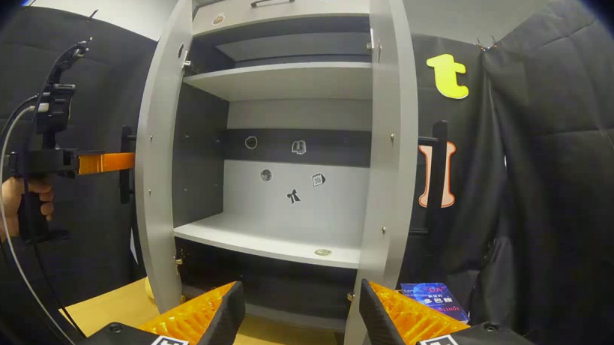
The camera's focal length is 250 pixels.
Q: Of the surface at <273, 248> and the surface at <458, 184>, which one is farther from the camera?
A: surface at <458, 184>
Q: Checking: how far is the shoe cabinet at <286, 134> from my camera right now, in cm? Just the number. Answer N/A if you can't see it.
A: 72.5
Q: how far is the surface at <282, 85> from the surface at <486, 267> in real life
In cm, please. Just the number.
A: 108.6
